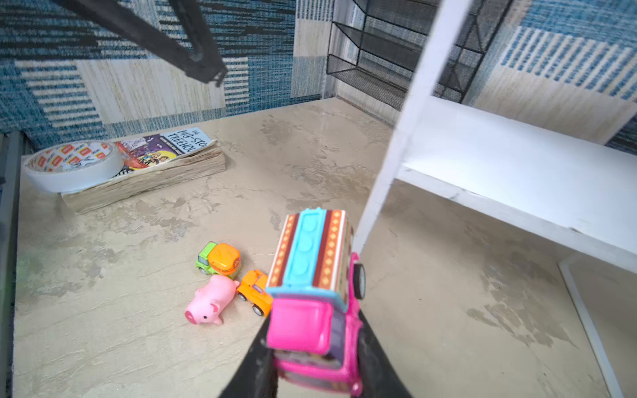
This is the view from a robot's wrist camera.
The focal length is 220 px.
Input: What's the z-distance of the surface at (463, 93) from the camera?
(A) 11 cm
(B) 23 cm
(C) 48 cm
(D) 5 cm
Output: (C) 48 cm
Input: How do the surface at (85, 119) and the surface at (577, 301) compare, which is closer to the camera?
(A) the surface at (85, 119)
(B) the surface at (577, 301)
Output: (B) the surface at (577, 301)
Input: How far is the surface at (111, 91) away from the surface at (403, 238)?
(A) 86 cm
(B) 59 cm
Output: (B) 59 cm
Input: Tell me the distance from the viewpoint to the surface at (403, 238).
(A) 13 cm
(B) 33 cm
(C) 21 cm
(D) 53 cm
Output: (B) 33 cm
Input: Tell which is farther away: the surface at (574, 122) or the purple-covered book located at (155, 162).
(A) the purple-covered book located at (155, 162)
(B) the surface at (574, 122)
Output: (B) the surface at (574, 122)
Input: What distance separates the surface at (240, 174) from the camera?
(A) 79 cm
(B) 27 cm
(C) 55 cm
(D) 39 cm
Output: (D) 39 cm
